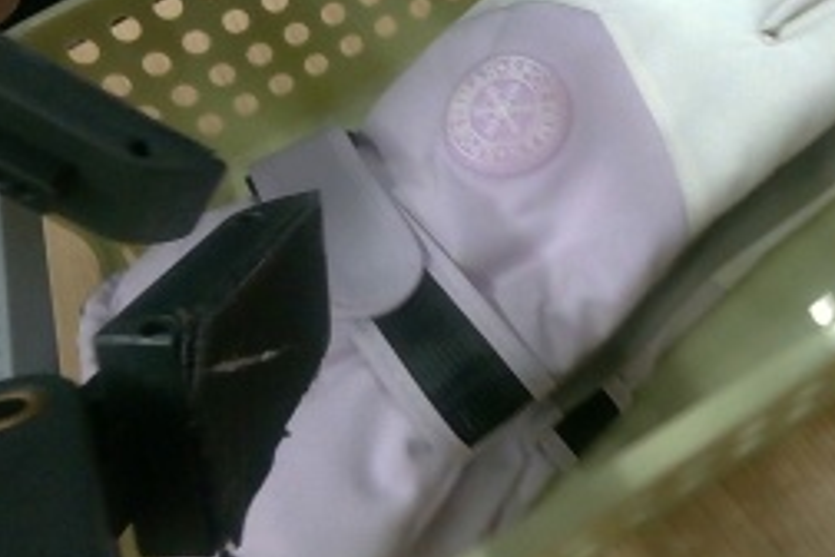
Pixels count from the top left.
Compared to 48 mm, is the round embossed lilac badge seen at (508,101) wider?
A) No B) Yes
A
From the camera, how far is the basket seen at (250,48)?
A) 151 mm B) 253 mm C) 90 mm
B
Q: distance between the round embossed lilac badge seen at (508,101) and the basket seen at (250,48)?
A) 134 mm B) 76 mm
A
